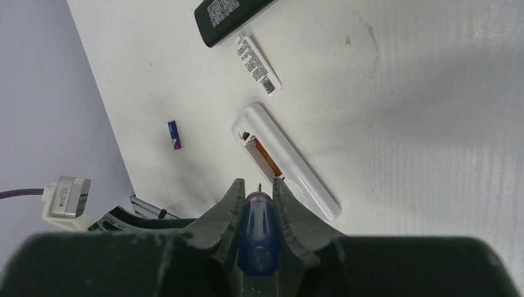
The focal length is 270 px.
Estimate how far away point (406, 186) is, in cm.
18.9
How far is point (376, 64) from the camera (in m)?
0.176
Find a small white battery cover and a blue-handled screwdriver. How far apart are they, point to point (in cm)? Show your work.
Small white battery cover: at (256, 64), depth ≈ 24.4 cm
Blue-handled screwdriver: at (259, 231), depth ≈ 9.9 cm
Gap across the image ≈ 10.9 cm
Depth gap = 24.4 - 9.9 = 14.5 cm
Distance = sqrt(gap across the image^2 + depth gap^2) = sqrt(10.9^2 + 14.5^2) = 18.1 cm
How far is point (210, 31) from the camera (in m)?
0.255
